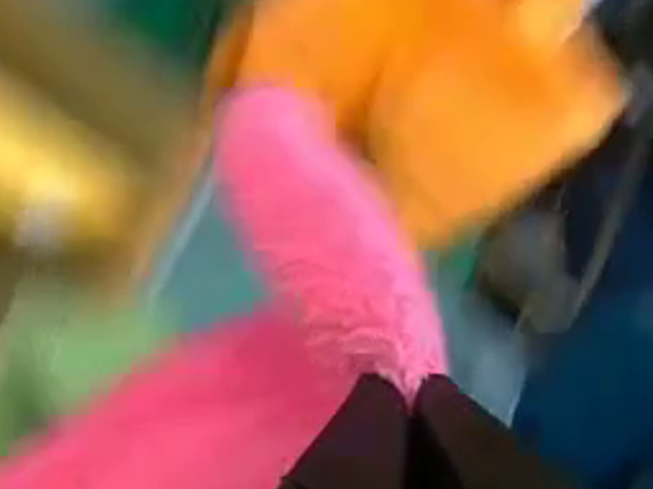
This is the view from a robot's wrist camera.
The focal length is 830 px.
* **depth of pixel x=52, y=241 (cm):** 33.2
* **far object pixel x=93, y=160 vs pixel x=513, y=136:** pixel x=513, y=136
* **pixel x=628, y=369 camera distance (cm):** 72.6
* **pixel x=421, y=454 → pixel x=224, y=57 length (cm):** 35.6
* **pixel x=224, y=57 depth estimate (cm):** 41.7
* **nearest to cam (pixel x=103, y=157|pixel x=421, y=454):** pixel x=421, y=454
